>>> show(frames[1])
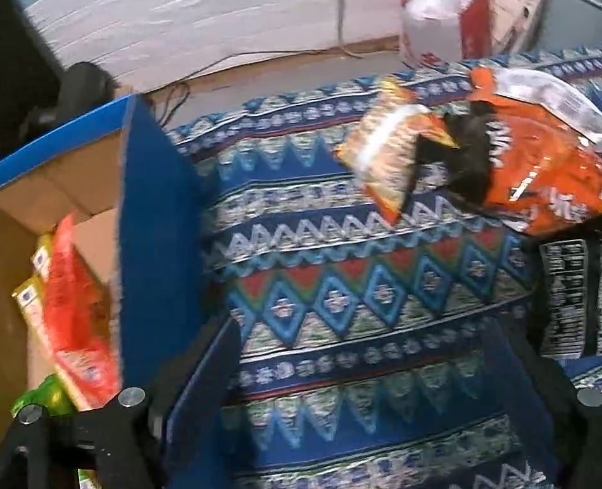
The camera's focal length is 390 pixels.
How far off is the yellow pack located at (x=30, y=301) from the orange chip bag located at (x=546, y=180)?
about 0.428 m
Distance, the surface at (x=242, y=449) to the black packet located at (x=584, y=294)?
about 0.242 m
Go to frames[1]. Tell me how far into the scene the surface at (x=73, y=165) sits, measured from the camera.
about 0.281 m
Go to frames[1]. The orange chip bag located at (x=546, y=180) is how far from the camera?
about 0.224 m
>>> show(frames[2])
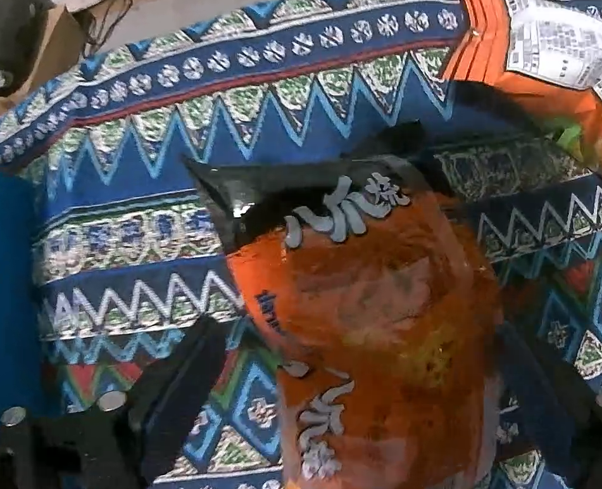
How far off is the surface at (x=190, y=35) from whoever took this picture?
about 0.174 m
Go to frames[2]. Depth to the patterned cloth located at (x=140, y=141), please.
about 0.180 m
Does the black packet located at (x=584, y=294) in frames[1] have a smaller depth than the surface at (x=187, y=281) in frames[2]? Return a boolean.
false
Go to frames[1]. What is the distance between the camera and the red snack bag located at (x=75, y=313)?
about 0.200 m
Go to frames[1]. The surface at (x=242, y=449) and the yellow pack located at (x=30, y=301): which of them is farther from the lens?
the yellow pack located at (x=30, y=301)
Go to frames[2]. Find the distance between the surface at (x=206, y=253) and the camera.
about 0.173 m
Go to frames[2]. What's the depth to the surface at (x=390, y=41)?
about 0.163 m
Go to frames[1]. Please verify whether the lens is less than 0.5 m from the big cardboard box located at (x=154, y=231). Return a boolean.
true
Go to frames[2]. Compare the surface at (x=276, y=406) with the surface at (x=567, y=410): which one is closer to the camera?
the surface at (x=567, y=410)
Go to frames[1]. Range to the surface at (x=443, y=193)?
about 0.292 m
